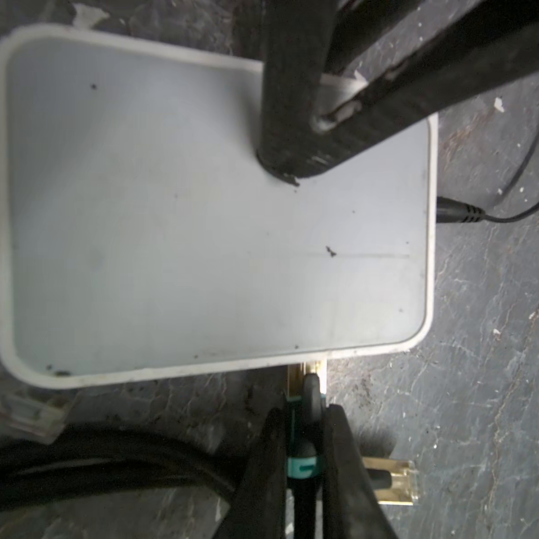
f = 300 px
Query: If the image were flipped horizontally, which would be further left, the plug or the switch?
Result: the plug
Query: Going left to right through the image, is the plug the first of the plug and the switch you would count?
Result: no
